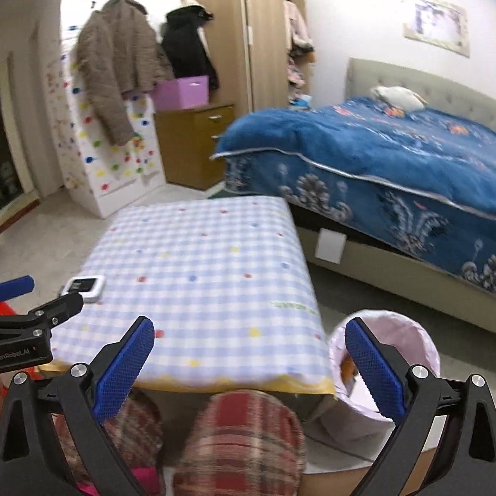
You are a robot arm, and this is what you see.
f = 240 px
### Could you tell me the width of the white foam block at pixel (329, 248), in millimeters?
about 83 mm

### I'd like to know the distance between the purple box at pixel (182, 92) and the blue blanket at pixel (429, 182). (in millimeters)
about 1465 mm

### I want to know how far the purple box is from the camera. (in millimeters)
about 1253 mm

